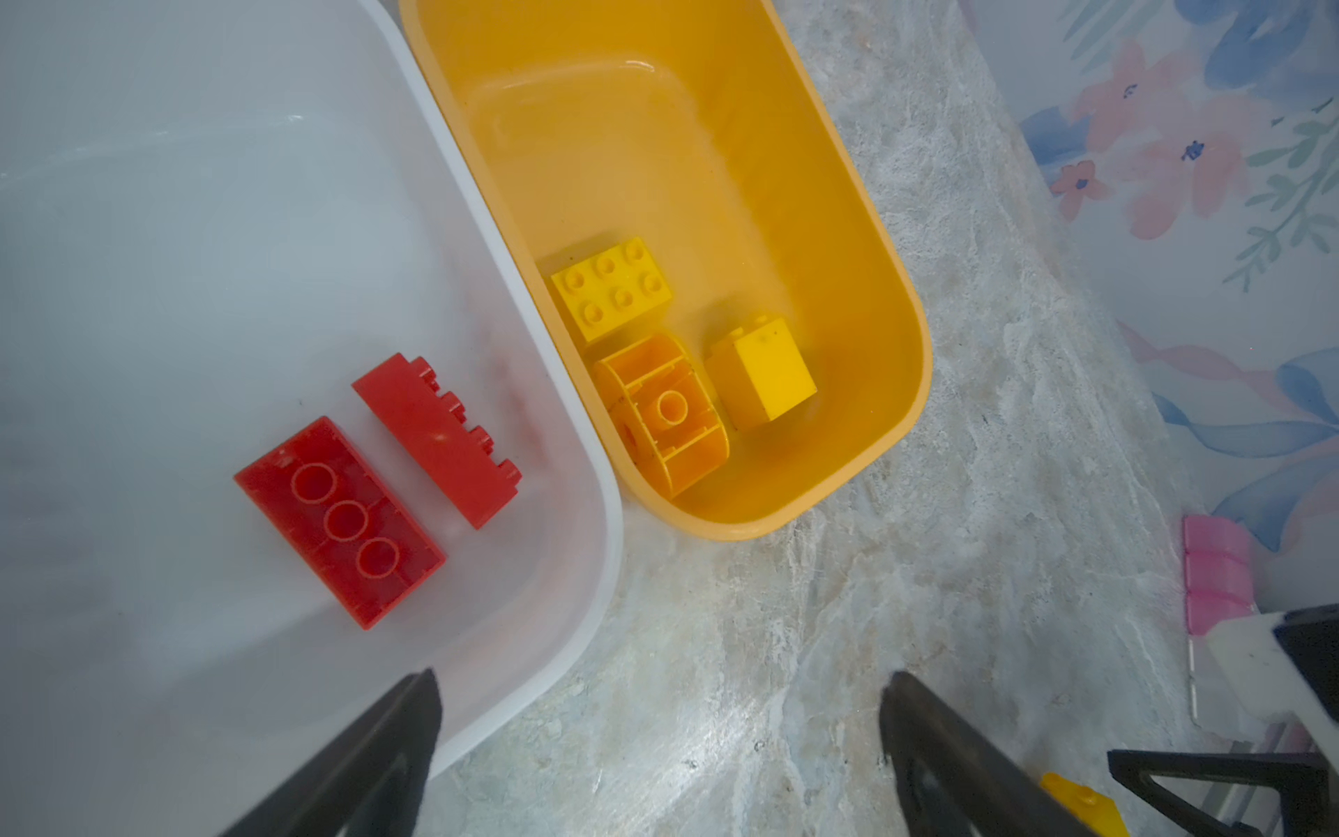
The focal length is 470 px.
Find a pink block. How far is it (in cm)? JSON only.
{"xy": [1211, 533], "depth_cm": 35.6}
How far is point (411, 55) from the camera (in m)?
0.156
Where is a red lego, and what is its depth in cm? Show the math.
Pixel: (314, 486)
Endpoints: (279, 446), (406, 593)
Size in pixels = sqrt((406 - 279)^2 + (593 - 446)^2) = 194 px
Physical size: about 6.3 cm
Distance from the camera = focal length * physical size / size in pixels = 470 * 6.3 / 194 = 15.3 cm
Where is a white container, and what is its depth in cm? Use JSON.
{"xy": [248, 234], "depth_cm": 18.5}
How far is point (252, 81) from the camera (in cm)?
17.9
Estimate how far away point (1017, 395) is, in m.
0.329
